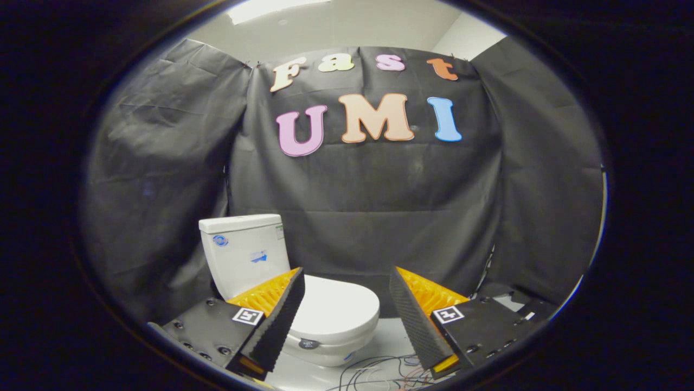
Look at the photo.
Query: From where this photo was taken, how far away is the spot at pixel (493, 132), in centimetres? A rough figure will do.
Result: 70 centimetres.
